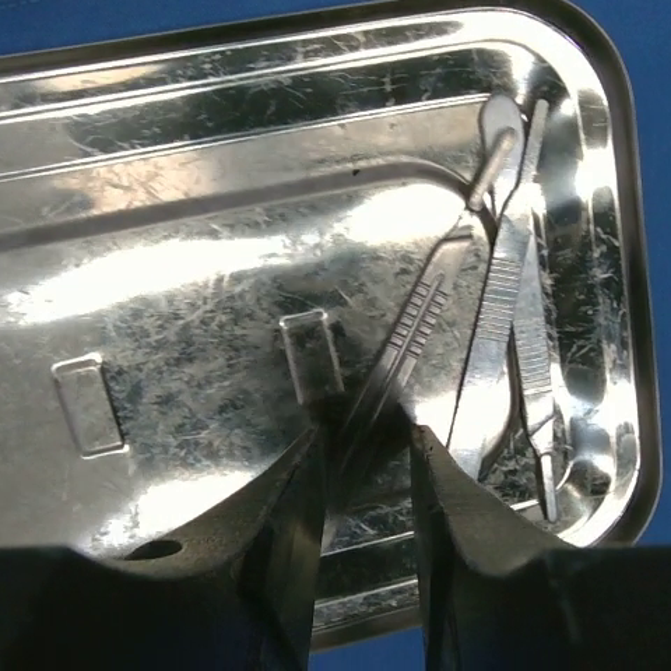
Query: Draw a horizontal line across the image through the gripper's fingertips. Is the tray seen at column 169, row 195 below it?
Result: No.
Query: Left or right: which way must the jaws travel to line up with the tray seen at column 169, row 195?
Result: That's left.
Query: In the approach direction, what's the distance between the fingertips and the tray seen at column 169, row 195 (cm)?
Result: About 3.9 cm along the axis.
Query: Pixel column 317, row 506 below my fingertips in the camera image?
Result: Yes.
